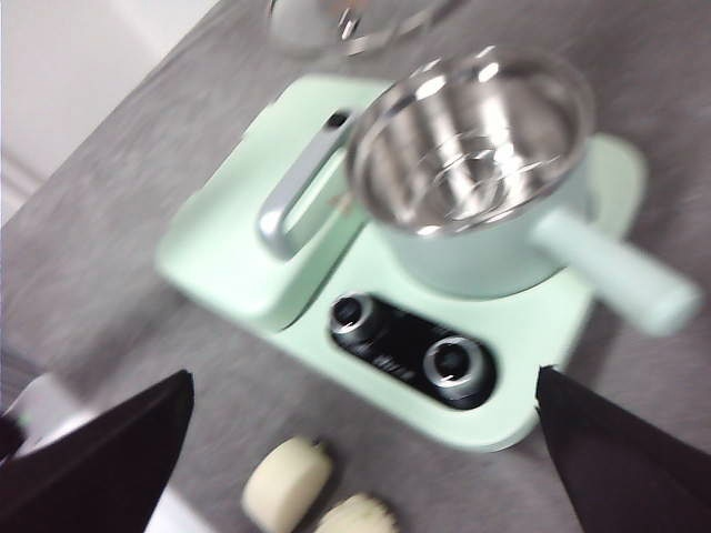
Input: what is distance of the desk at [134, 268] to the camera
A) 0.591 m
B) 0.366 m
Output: A)
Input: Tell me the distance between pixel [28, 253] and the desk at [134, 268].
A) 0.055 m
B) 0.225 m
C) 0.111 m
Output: B)
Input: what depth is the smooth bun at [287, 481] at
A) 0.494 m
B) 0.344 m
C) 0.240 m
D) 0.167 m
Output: B)
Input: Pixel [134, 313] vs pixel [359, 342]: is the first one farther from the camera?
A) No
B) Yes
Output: B)
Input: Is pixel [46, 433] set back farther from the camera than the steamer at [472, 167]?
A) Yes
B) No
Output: A)
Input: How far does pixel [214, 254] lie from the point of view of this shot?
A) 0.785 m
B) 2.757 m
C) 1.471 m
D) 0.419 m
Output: D)
